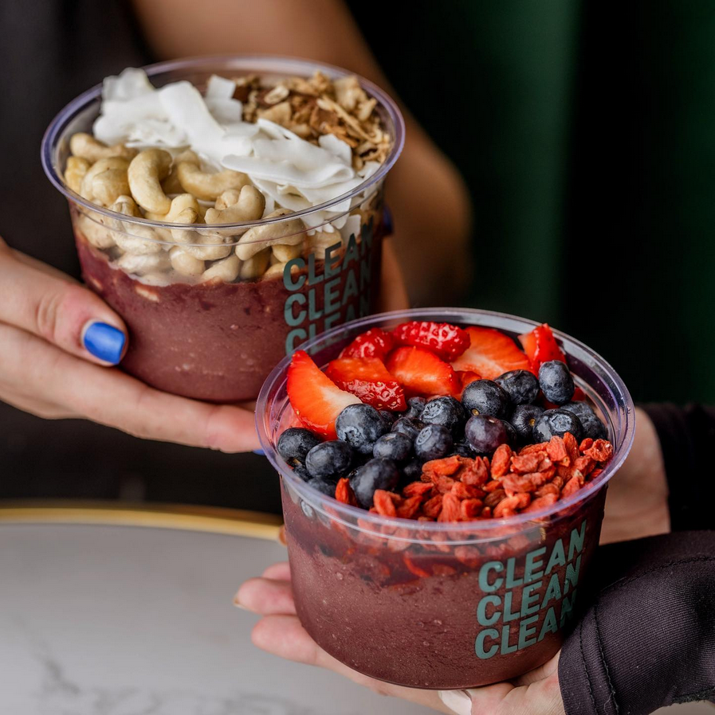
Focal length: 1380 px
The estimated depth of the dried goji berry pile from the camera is 391 millimetres.
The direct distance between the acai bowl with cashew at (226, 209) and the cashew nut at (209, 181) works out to 22 millimetres.
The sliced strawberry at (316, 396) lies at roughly 429 millimetres from the camera.
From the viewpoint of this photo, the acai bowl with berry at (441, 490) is 391 millimetres away.
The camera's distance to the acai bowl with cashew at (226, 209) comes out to 452 millimetres.
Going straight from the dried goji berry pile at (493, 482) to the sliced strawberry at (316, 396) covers 68 millimetres.
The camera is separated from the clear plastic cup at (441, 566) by 390 millimetres.
